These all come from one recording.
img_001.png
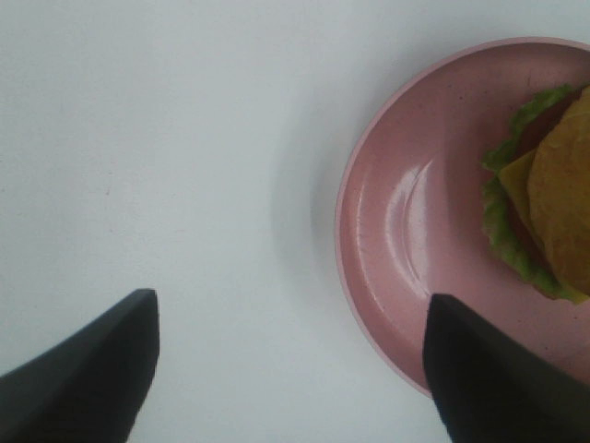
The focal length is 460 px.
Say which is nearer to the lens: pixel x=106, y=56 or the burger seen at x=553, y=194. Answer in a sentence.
Of pixel x=106, y=56 and the burger seen at x=553, y=194, nearest the camera position is the burger seen at x=553, y=194.

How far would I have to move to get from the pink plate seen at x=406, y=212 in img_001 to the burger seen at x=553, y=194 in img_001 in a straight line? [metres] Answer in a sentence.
A straight line from the pink plate seen at x=406, y=212 in img_001 to the burger seen at x=553, y=194 in img_001 would be 0.083 metres long.

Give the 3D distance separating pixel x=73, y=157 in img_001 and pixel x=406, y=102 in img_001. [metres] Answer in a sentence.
From pixel x=73, y=157 in img_001 to pixel x=406, y=102 in img_001 it is 0.183 metres.

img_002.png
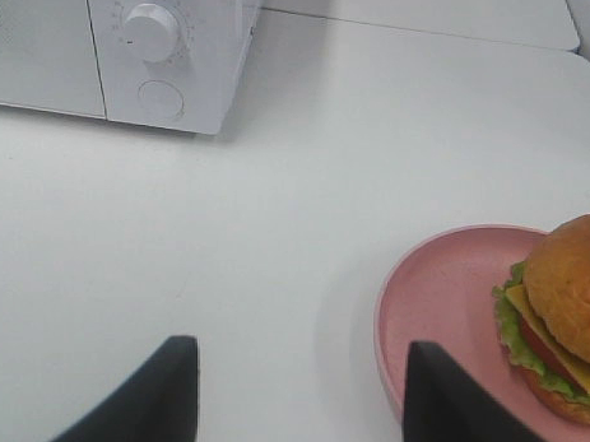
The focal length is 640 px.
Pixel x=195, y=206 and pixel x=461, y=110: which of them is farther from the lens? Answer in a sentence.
In terms of distance to the camera, between pixel x=195, y=206 and pixel x=461, y=110 the larger belongs to pixel x=461, y=110.

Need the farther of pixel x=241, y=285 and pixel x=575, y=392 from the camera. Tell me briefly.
For pixel x=241, y=285 versus pixel x=575, y=392, the deeper object is pixel x=241, y=285.

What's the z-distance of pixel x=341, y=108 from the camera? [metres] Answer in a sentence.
Relative to the camera, pixel x=341, y=108 sits at a depth of 0.570 metres.

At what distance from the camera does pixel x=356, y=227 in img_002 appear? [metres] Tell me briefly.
The depth of pixel x=356, y=227 in img_002 is 0.473 metres.

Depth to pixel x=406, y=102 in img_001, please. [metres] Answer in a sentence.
From where the picture was taken, pixel x=406, y=102 in img_001 is about 0.239 metres away.

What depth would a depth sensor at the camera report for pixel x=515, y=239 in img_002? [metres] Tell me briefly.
The scene depth at pixel x=515, y=239 in img_002 is 0.440 metres.

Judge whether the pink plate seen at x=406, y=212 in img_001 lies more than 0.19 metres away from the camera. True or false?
true

